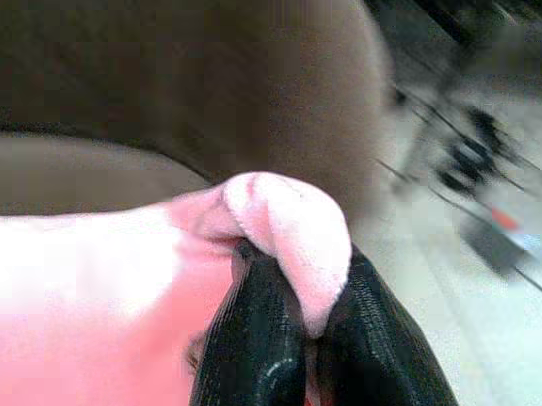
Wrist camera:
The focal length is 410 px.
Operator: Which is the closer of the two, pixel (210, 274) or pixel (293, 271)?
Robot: Pixel (293, 271)
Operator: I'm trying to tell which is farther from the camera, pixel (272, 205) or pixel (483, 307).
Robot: Pixel (483, 307)
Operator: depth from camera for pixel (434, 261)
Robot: 108.4 cm
